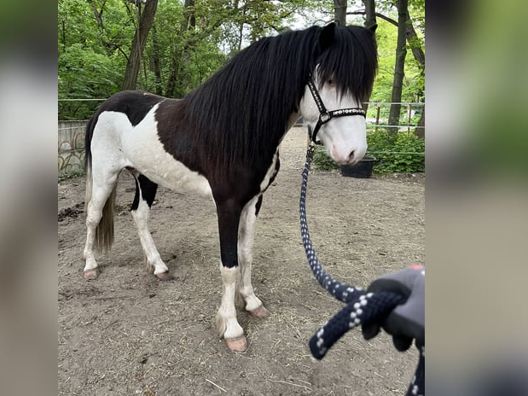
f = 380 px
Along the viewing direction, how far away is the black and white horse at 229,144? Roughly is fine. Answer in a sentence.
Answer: The z-distance from the camera to the black and white horse at 229,144 is 167cm.
